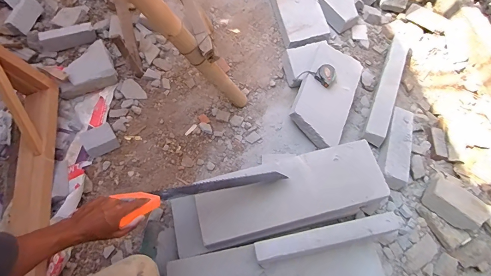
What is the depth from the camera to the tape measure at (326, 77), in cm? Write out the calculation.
Edge pixels: (333, 66), (319, 81)
True size parallel to the image plane ≈ 7.9 cm
Size in pixels = √((333 − 319)² + (81 − 66)²) = 21 px
Focal length ≈ 300 px
Distance from the camera = focal length × true size ÷ size in pixels = 300 × 7.9 ÷ 21 = 112.9 cm
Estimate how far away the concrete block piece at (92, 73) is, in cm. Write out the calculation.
Edge pixels: (60, 95), (117, 72)
True size parallel to the image plane ≈ 24.9 cm
Size in pixels = √((117 − 60)² + (95 − 72)²) = 61 px
Distance from the camera = focal length × true size ÷ size in pixels = 300 × 24.9 ÷ 61 = 122.5 cm
